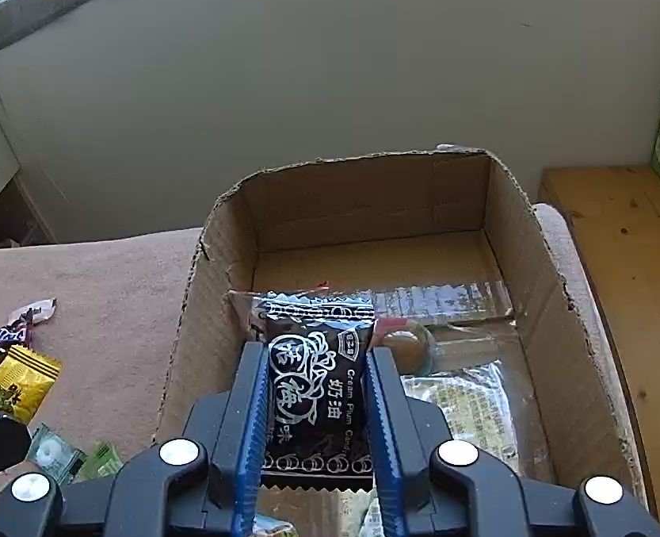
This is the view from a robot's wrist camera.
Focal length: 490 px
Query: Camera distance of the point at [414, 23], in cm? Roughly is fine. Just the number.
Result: 60
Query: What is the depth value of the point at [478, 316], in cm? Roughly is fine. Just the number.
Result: 26
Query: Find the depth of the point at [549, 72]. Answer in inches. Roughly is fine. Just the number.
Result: 25
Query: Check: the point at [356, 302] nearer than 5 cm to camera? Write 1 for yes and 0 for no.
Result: 0
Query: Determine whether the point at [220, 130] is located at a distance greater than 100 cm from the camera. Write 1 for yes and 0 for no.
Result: 0
